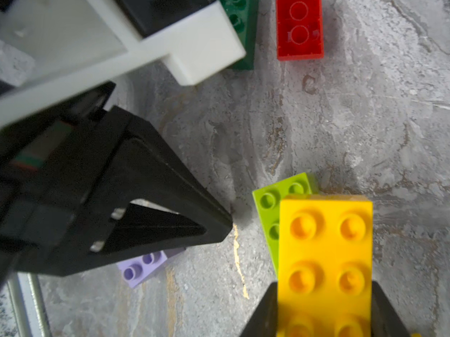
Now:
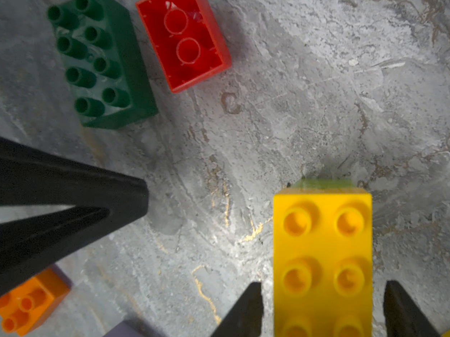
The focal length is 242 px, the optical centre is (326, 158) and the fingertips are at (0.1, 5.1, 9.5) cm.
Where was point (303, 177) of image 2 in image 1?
[343, 162]
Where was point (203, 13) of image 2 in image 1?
[320, 12]
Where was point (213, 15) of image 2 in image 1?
[322, 16]
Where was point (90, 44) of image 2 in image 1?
[231, 2]
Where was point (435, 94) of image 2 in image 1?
out of view
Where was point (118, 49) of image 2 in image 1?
[247, 14]
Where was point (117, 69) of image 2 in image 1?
[242, 27]
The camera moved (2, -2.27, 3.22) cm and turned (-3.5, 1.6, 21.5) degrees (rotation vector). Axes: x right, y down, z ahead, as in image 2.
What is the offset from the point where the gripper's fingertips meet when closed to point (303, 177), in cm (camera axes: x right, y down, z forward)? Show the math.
Match in image 1: (343, 162)
Lens distortion: small
With the camera's turn undone = (343, 162) rotated by (3.5, -1.6, -21.5) degrees = (334, 142)
Shift in y = 142 − 177 = -35 px
Pixels from centre = 142 − 158 = -16 px
Depth = (focal length × move down − pixels from centre × move ahead) / shift = (242 × (-2.27) − (-16) × 3.22) / (-35) = (-549.34 − (-51.52)) / (-35) = -497.82 / (-35) = 14.2 cm
Right of the camera = (x − centre x) × depth / focal length = (303 − 326) × 14.2 / 242 = -1.3 cm
Down from the camera = (y − centre y) × depth / focal length = (177 − 158) × 14.2 / 242 = 1.1 cm
Offset = (right, down, depth) − fingertips = (-1.3, 1.1, 14.2) − (0.1, 5.1, 9.5) = (-1.4, -4.0, 4.7) cm
Between the fingers? no
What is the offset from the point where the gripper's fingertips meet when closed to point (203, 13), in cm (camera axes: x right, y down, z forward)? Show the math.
Match in image 1: (320, 12)
Lens distortion: small, but non-square pixels can throw off triangulation
Depth by eye ≈ 12.3 cm
Right of the camera ≈ -6.2 cm
Down from the camera ≈ -6.9 cm
Offset = (right, down, depth) − fingertips = (-6.2, -6.9, 12.3) − (0.1, 5.1, 9.5) = (-6.3, -12.0, 2.8) cm
Between the fingers? no
